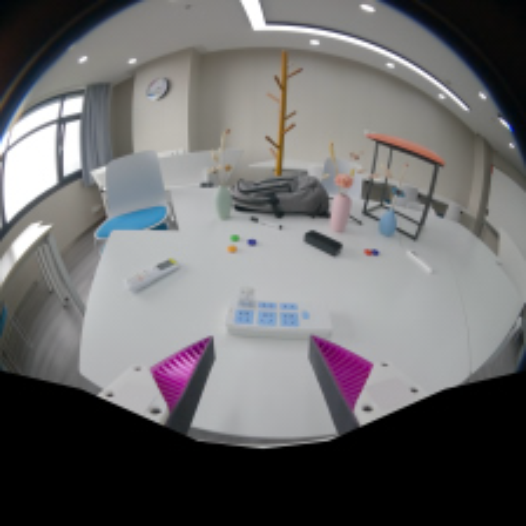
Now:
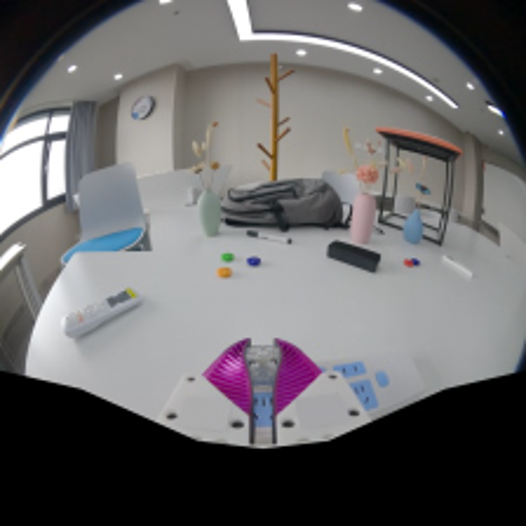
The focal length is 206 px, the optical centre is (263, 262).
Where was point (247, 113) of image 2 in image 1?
[260, 97]
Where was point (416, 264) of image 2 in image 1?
[376, 254]
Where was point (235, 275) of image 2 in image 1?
[240, 251]
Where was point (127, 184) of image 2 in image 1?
[151, 169]
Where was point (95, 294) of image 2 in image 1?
[143, 263]
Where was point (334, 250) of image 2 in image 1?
[309, 237]
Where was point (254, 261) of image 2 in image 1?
[253, 242]
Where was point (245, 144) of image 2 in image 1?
[256, 127]
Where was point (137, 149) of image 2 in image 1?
[153, 128]
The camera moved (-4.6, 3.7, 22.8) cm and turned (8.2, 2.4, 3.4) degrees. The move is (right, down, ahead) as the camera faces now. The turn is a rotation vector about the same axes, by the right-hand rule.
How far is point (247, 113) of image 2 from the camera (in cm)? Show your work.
Match in image 1: (260, 97)
Lens distortion: too large to triangulate
Depth ≈ 220.9 cm
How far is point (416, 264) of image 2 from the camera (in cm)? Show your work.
Match in image 1: (376, 254)
Lens distortion: too large to triangulate
Depth ≈ 45.6 cm
